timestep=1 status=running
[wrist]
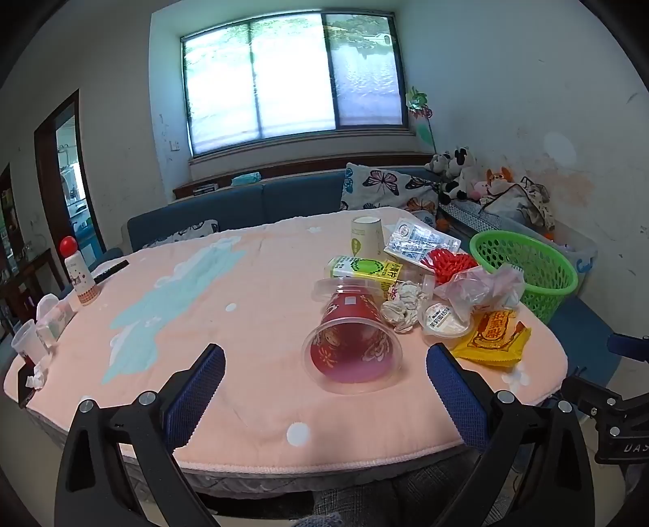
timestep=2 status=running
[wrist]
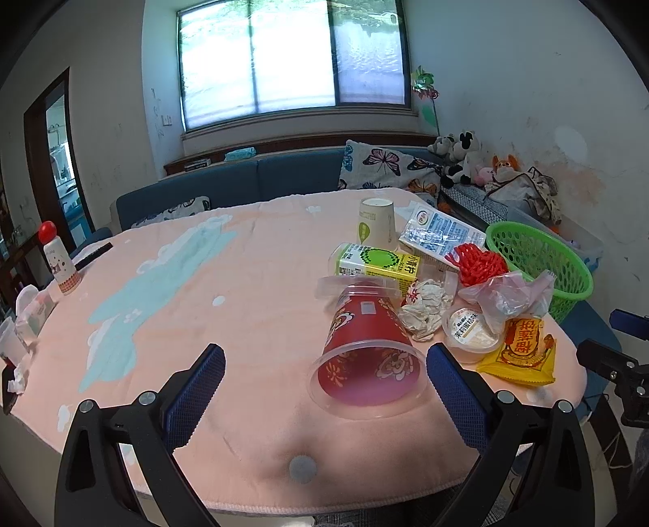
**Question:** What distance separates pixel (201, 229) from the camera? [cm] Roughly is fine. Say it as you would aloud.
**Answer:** fifty-five centimetres

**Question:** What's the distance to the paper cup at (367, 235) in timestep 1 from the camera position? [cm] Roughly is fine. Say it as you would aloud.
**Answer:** forty-two centimetres

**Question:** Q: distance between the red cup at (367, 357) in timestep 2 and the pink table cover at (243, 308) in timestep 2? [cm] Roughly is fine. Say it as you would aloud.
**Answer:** seventeen centimetres

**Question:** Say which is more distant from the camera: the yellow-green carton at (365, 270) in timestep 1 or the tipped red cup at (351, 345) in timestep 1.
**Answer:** the yellow-green carton

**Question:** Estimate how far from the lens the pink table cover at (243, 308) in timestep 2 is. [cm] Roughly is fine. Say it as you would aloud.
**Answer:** thirty-one centimetres

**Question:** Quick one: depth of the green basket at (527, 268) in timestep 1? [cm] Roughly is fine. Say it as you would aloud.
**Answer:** forty-nine centimetres

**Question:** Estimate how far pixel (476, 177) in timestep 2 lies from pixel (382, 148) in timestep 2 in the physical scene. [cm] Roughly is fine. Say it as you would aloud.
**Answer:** fifty-six centimetres

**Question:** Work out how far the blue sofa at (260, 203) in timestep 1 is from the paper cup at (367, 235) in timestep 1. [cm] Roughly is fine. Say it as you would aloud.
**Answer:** one hundred sixteen centimetres

